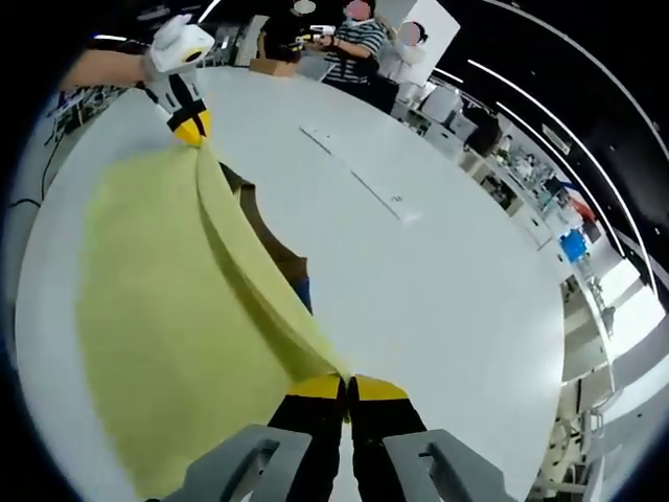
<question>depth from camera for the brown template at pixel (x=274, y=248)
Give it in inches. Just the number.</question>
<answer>7.1</answer>
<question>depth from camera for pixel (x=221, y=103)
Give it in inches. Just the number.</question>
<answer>14.4</answer>
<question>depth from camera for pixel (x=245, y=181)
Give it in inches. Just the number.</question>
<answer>8.5</answer>
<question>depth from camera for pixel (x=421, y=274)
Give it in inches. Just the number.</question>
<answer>9.2</answer>
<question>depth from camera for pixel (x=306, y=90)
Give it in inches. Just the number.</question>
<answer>26.1</answer>
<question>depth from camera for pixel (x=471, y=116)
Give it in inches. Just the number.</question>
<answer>57.8</answer>
